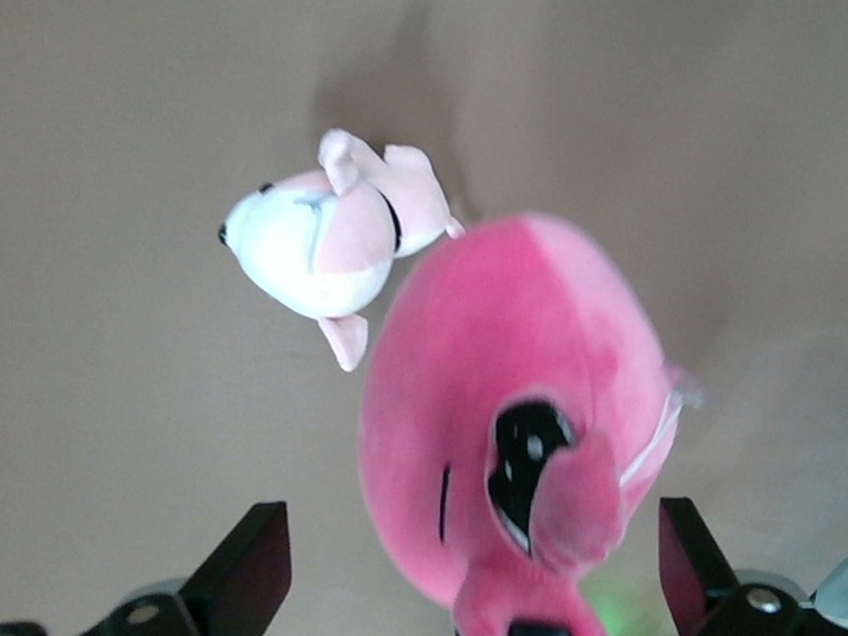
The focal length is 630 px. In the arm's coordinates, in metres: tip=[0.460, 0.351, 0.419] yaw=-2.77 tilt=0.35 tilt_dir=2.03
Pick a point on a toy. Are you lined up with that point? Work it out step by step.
Toy: at (481, 377)
Where the gripper would land: (475, 417)
Error right in the picture ≈ 0.002 m
Error up in the picture ≈ 0.008 m
Picture right, in the arm's axes = (cos(yaw), sin(yaw)) = (cos(-2.77), sin(-2.77)) = (-0.932, -0.363)
Picture up, in the arm's axes = (-sin(yaw), cos(yaw)) = (0.363, -0.932)
Move = error right × picture right + error up × picture up = 0.002 × (-0.932, -0.363) + 0.008 × (0.363, -0.932) = (0.001, -0.008) m
Target = tip + move = (0.460, 0.351) + (0.001, -0.008) = (0.461, 0.343) m
Length of the move = √(0.001² + (-0.008)²) = 0.008 m
Lined up (within 0.02 m)? 0.008 < 0.02, so yes
